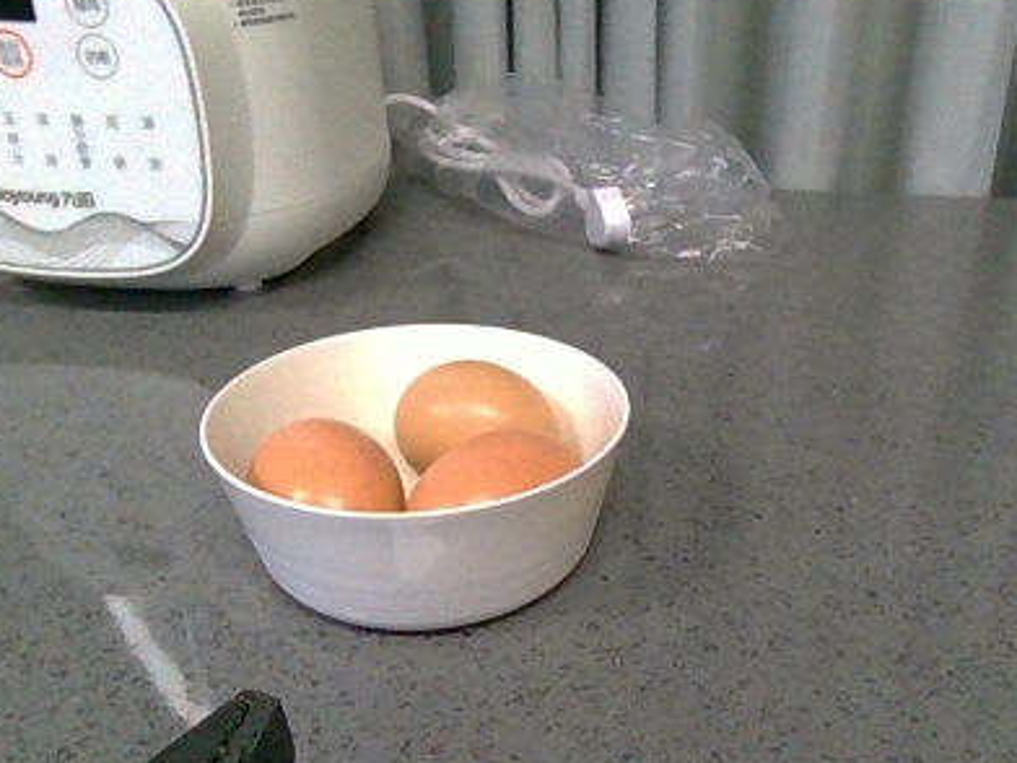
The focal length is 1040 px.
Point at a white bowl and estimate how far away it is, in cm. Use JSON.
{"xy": [439, 569], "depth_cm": 25.8}
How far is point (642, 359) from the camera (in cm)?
44.4
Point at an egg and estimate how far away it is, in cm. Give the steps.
Position in the image: (330, 465)
Opposite edges: (260, 449), (399, 477)
Apparent span = √((399 − 260)² + (477 − 449)²) = 142 px
Actual span ≈ 3.9 cm
Depth = focal length × actual span ÷ apparent span = 1040 × 3.9 ÷ 142 = 28.6 cm
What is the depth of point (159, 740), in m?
0.24
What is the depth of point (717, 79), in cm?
67.4
